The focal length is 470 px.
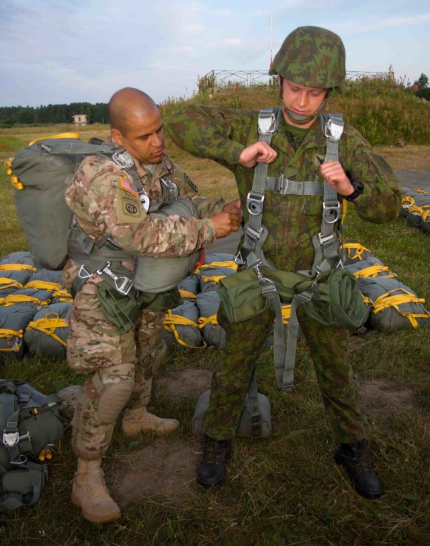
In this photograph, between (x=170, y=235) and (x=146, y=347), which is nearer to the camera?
(x=170, y=235)

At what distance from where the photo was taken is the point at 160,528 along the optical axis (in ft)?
9.28

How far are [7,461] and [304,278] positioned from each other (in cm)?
230

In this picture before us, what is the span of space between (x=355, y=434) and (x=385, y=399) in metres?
1.12

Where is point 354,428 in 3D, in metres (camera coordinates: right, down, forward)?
(0.89, 1.00, 3.03)

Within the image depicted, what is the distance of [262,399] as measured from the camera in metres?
3.66

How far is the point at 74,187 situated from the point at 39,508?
202 centimetres

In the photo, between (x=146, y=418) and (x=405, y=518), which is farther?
(x=146, y=418)

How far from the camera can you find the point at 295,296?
2887 mm

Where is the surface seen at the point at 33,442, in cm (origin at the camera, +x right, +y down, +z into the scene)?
(-125, 117, 326)

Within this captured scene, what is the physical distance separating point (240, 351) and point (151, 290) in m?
0.70

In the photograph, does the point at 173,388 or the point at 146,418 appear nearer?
the point at 146,418

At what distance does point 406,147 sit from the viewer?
737 inches

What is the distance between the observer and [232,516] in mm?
2906

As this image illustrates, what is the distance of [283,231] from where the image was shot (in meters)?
2.83

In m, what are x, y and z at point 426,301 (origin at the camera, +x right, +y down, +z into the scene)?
(2.53, 0.34, 5.64)

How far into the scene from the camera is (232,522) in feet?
9.37

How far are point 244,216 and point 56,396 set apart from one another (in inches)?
79.0

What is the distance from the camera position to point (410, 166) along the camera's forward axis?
15141 mm

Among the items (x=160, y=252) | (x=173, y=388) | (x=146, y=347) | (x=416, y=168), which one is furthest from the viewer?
(x=416, y=168)

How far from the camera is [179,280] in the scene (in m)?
2.83

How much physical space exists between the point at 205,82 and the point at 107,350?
2131cm

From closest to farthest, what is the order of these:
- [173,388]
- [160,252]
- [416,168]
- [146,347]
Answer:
1. [160,252]
2. [146,347]
3. [173,388]
4. [416,168]
